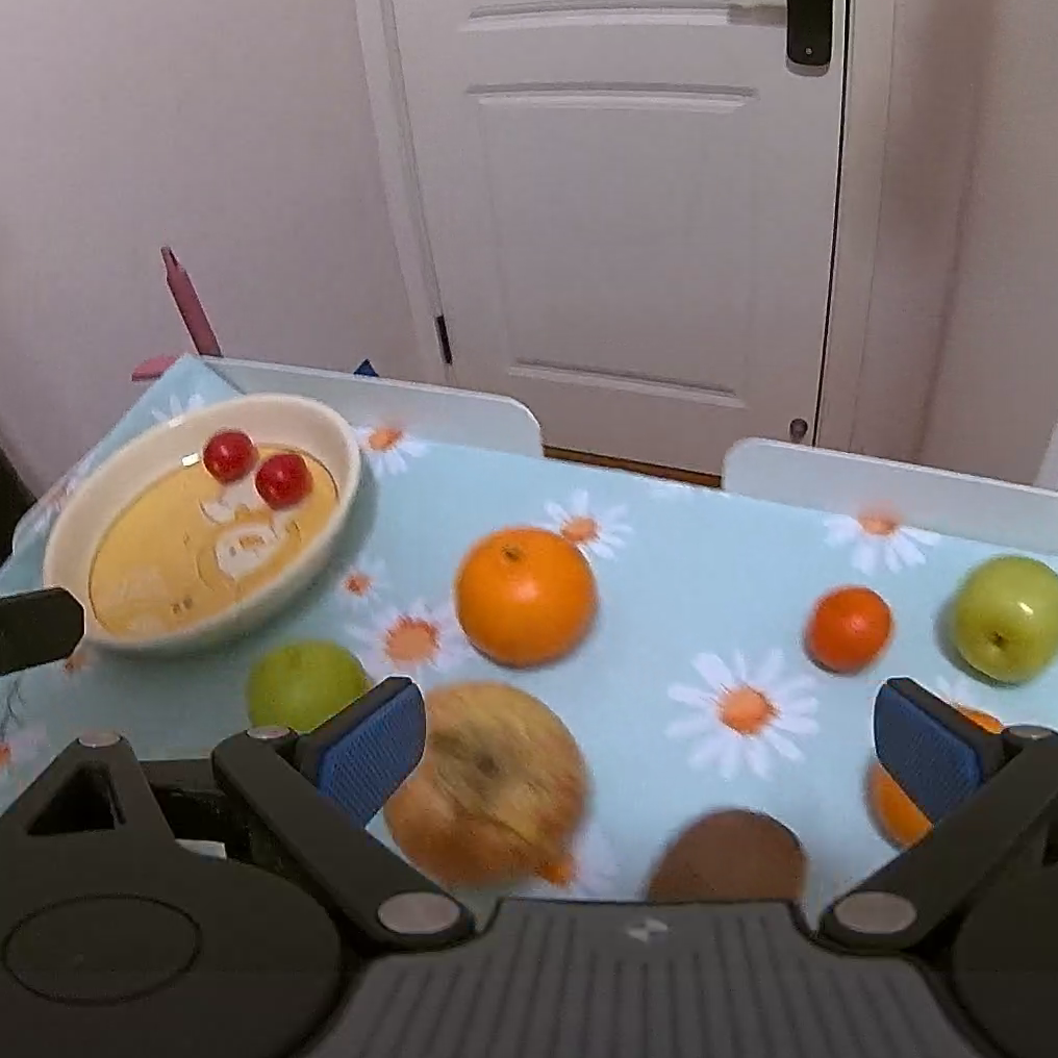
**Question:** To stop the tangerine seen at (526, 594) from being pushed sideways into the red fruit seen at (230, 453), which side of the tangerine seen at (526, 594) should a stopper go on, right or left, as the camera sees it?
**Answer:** left

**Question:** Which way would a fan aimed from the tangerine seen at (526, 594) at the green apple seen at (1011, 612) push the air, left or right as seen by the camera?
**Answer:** right

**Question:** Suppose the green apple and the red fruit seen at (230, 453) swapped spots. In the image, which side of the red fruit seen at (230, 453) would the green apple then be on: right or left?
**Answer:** left

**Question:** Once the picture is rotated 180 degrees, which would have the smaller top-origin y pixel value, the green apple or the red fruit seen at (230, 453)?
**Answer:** the green apple

